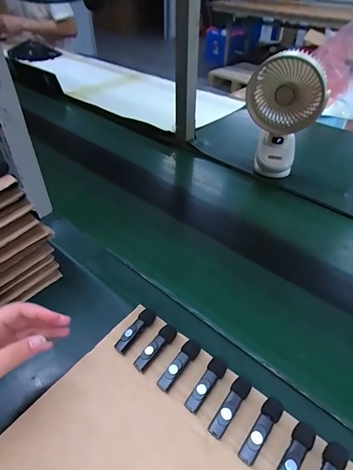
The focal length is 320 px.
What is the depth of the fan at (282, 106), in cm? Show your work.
Opposite edges: (315, 58), (255, 171)
Actual span across the line of sight ≈ 27.5 cm
Apparent span = √((315 - 255)² + (171 - 58)²) = 128 px
Depth = focal length · actual span / apparent span = 320 · 27.5 / 128 = 68.8 cm
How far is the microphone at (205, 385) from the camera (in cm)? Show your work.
Opposite edges: (222, 360), (187, 409)
Actual span across the line of sight ≈ 6.6 cm
Apparent span = √((222 - 187)² + (409 - 360)²) = 60 px
Depth = focal length · actual span / apparent span = 320 · 6.6 / 60 = 35.2 cm
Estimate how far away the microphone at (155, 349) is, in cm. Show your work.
Opposite edges: (174, 327), (135, 368)
Actual span across the line of sight ≈ 6.7 cm
Apparent span = √((174 - 135)² + (368 - 327)²) = 57 px
Depth = focal length · actual span / apparent span = 320 · 6.7 / 57 = 37.6 cm
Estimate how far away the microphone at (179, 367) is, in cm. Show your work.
Opposite edges: (197, 342), (159, 388)
Actual span across the line of sight ≈ 6.8 cm
Apparent span = √((197 - 159)² + (388 - 342)²) = 60 px
Depth = focal length · actual span / apparent span = 320 · 6.8 / 60 = 36.3 cm
